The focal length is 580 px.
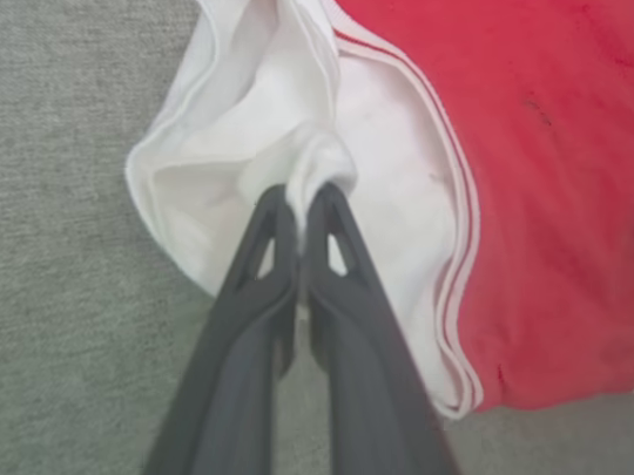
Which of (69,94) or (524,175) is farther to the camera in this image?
(524,175)

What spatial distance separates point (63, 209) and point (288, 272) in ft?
0.254

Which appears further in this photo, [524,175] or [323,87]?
[524,175]

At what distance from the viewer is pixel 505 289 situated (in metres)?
0.174

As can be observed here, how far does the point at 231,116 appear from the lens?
13.9cm

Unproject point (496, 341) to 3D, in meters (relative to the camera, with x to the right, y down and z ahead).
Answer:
(0.052, 0.030, 0.171)

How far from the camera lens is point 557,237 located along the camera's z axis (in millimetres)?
182

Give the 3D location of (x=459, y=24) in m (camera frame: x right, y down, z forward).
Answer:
(0.049, -0.073, 0.189)

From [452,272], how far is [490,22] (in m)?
0.094

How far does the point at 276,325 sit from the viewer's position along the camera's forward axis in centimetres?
7.8

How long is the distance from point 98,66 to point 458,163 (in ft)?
0.342

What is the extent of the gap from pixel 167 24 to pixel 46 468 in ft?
0.365

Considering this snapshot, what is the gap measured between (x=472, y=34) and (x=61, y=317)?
0.500 ft

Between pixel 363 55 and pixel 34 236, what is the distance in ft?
0.331

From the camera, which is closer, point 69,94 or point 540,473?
point 69,94

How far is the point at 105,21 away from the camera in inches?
5.73

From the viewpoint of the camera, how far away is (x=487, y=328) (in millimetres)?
170

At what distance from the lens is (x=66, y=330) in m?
0.134

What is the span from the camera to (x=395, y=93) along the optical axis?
0.555 ft

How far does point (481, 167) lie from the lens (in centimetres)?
17.7

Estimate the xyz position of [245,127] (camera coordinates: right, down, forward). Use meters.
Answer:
(-0.017, -0.027, 0.139)
